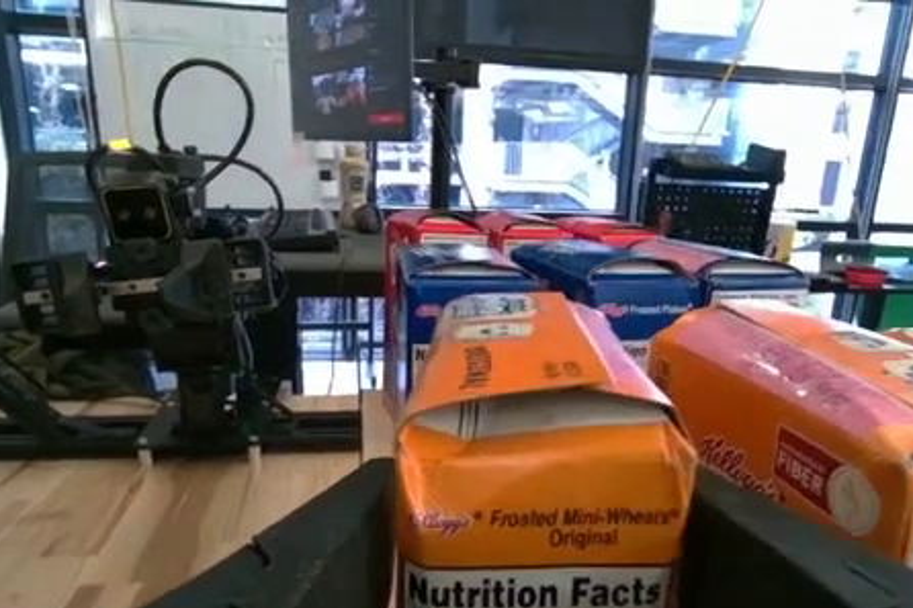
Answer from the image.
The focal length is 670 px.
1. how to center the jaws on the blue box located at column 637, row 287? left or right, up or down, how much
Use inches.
Right: 1.7 inches, up: 0.2 inches
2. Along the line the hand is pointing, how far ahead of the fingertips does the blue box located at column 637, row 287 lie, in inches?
Roughly 4.6 inches
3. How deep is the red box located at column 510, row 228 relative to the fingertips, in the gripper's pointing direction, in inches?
Roughly 10.1 inches
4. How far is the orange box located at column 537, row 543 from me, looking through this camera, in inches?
Roughly 3.3 inches
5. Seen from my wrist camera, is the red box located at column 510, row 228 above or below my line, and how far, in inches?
Up: 0.1 inches
